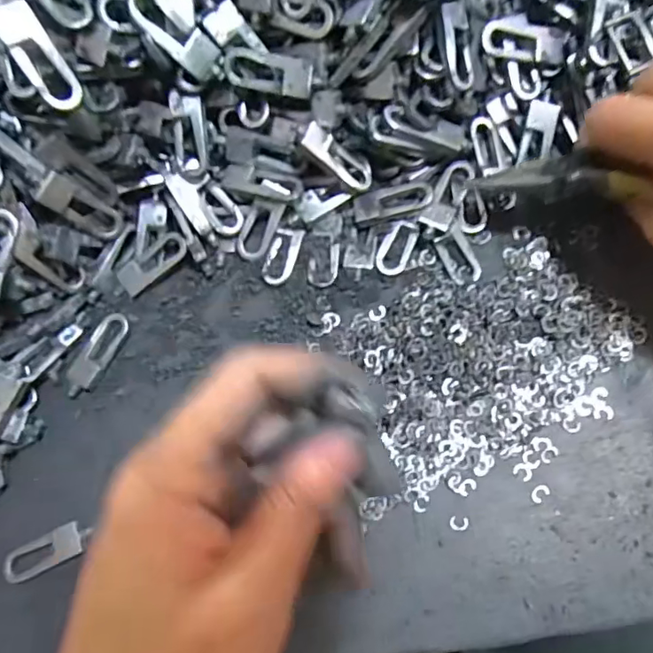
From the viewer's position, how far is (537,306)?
240mm

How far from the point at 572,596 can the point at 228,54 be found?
0.274 m

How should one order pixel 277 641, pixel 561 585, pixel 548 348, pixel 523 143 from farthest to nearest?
pixel 523 143
pixel 548 348
pixel 561 585
pixel 277 641

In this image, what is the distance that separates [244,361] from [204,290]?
0.416 ft

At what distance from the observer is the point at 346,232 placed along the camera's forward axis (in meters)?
0.265

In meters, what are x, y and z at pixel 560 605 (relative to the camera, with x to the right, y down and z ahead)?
(0.097, 0.115, 0.205)

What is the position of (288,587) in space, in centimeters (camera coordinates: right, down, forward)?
(-1.1, 7.3, 14.3)

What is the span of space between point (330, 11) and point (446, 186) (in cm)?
9.1

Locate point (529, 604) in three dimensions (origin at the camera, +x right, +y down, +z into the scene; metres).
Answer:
(0.084, 0.116, 0.207)

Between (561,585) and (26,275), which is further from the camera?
(26,275)

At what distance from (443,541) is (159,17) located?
255 mm

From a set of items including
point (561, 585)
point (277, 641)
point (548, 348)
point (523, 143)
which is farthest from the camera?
point (523, 143)

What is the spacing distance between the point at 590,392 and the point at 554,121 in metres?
0.131

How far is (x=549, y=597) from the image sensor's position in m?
0.207

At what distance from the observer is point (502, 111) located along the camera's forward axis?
0.264 meters

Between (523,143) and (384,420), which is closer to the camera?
(384,420)

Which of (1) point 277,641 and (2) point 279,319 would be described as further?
(2) point 279,319

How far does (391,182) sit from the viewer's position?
26.7 centimetres

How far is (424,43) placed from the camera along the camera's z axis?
249 mm

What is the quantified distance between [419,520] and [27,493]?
0.607 feet

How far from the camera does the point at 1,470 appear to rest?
25.0 centimetres

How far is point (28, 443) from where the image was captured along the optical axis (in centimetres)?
25.5

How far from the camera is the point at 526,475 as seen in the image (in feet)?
0.729
